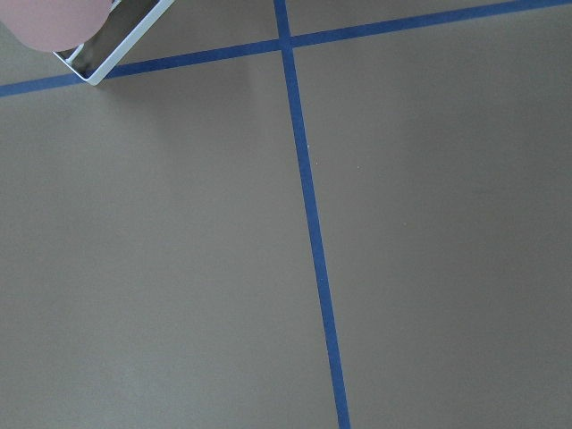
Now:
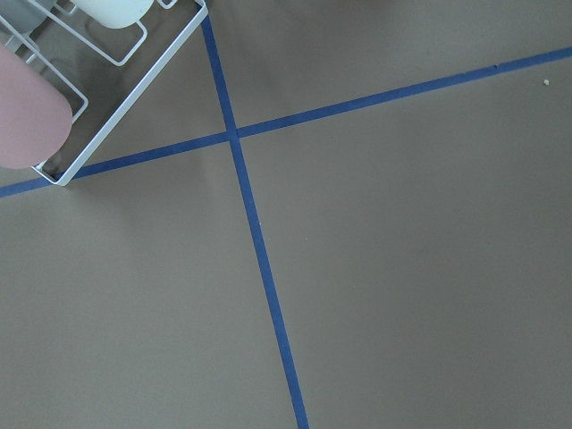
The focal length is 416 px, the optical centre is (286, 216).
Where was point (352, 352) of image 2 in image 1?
[395, 293]
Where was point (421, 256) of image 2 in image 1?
[481, 197]
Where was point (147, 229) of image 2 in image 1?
[184, 141]
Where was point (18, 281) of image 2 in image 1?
[41, 186]
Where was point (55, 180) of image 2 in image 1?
[85, 78]
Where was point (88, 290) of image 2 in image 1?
[117, 201]
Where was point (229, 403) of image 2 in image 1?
[258, 334]
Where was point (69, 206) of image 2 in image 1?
[99, 109]
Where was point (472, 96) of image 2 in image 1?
[560, 23]
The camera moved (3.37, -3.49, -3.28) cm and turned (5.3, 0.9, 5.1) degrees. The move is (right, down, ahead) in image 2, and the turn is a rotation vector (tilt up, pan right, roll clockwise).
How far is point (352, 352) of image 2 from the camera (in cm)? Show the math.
Match in image 1: (395, 293)
Lens distortion: small
Corrected for the turn = (395, 293) rotated by (-5.3, -0.9, -5.1) degrees = (398, 323)
Parallax in x = 398 - 352 = 46 px
Pixels from centre = 398 - 286 = 112 px
Depth = (focal length · move right - pixels from centre · move ahead) / parallax = (416 · 3.37 - 112 · (-3.28)) / 46 = (1401.92 - (-367.36)) / 46 = 1769.28 / 46 = 38.5 cm
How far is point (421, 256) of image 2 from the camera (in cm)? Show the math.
Match in image 1: (481, 197)
Lens distortion: small
Corrected for the turn = (481, 197) rotated by (-5.3, -0.9, -5.1) degrees = (472, 219)
Parallax in x = 472 - 421 = 51 px
Pixels from centre = 472 - 286 = 186 px
Depth = (focal length · move right - pixels from centre · move ahead) / parallax = (416 · 3.37 - 186 · (-3.28)) / 51 = (1401.92 - (-610.08)) / 51 = 2012 / 51 = 39.5 cm
